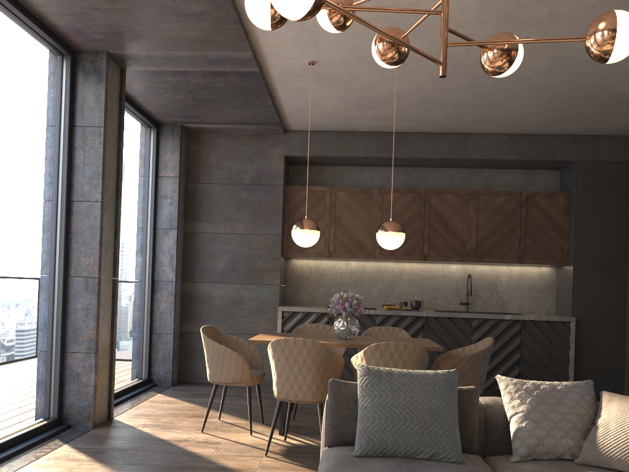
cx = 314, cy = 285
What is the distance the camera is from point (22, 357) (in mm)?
3829

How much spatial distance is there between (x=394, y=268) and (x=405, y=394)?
169 inches

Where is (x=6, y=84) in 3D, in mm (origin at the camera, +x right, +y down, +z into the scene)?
(-2018, -1317, 3553)

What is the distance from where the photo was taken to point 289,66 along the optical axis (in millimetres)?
4609

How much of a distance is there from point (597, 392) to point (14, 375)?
5.89 metres

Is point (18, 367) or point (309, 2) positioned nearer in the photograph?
point (309, 2)

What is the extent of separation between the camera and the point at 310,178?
22.8ft

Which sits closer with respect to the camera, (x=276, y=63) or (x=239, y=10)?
(x=239, y=10)

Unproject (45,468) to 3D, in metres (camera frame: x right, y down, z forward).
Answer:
(-1.68, 1.13, 3.37)

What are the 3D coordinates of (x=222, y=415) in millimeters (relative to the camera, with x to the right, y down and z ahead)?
(-833, 1173, 4919)

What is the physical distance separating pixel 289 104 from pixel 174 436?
3.43 m

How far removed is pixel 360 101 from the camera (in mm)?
5401

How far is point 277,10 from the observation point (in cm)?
171

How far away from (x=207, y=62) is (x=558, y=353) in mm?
4799

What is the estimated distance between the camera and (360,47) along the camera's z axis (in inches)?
165

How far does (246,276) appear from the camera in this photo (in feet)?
21.3

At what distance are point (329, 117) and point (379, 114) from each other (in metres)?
0.56

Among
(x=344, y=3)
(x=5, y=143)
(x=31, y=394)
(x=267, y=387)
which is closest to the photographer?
(x=344, y=3)

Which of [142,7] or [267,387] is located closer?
[142,7]

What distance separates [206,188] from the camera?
6534 millimetres

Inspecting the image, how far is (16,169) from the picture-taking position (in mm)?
3687

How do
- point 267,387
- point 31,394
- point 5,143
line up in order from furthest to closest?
point 267,387 > point 31,394 > point 5,143

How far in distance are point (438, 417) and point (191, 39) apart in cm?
325
